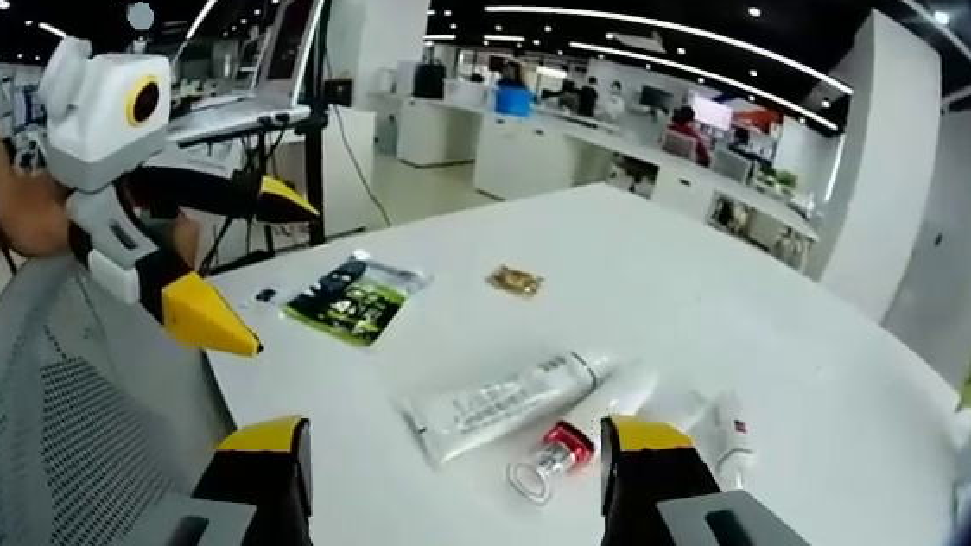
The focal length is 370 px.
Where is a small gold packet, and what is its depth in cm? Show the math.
Position in the image: (508, 279)
Edges: (491, 273), (538, 289)
Apparent span = sqrt((538 - 491)^2 + (289 - 273)^2) = 50 px
Actual span: about 6.7 cm
Distance from the camera = focal length * actual span / apparent span = 370 * 6.7 / 50 = 49.6 cm
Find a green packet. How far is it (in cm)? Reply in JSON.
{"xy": [351, 303], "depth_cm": 38.7}
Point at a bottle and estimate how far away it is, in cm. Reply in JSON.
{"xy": [569, 446], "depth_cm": 22.1}
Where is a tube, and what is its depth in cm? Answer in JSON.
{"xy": [458, 420], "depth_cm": 25.9}
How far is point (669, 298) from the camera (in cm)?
49.0
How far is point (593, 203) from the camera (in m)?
0.879
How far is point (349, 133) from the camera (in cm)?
189.3
